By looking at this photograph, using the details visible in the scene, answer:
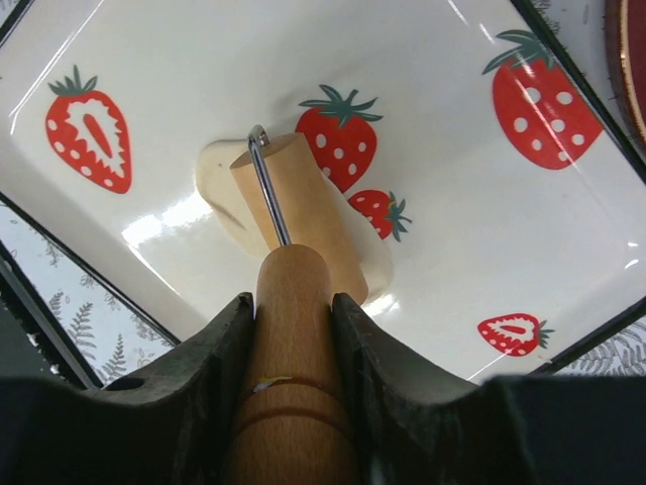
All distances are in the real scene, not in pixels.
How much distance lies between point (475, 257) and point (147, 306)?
20.6 cm

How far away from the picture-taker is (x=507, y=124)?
241mm

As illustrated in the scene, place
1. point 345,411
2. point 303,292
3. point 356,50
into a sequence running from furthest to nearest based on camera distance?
point 356,50, point 303,292, point 345,411

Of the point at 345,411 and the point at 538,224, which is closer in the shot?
the point at 345,411

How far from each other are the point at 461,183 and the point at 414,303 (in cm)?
7.9

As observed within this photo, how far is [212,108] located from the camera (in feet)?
0.763

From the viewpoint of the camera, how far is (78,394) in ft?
0.107

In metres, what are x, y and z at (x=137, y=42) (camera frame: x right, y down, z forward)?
(-0.096, -0.104, 0.220)

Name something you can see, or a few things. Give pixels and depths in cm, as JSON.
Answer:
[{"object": "wooden roller", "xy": [307, 207], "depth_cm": 20.7}, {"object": "dough", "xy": [218, 180], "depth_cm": 24.5}, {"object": "strawberry-printed tray", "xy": [489, 232], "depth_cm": 26.2}]

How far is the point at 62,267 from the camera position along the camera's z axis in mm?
264

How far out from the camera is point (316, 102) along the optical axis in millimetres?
234

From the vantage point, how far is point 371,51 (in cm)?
22.7

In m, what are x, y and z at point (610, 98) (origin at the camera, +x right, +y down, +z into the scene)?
(0.152, -0.077, 0.241)

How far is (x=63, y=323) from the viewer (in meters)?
0.278

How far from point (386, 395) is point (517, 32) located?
0.731 ft

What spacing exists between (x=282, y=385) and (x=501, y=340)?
0.229 m

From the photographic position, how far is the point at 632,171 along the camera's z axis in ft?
0.833
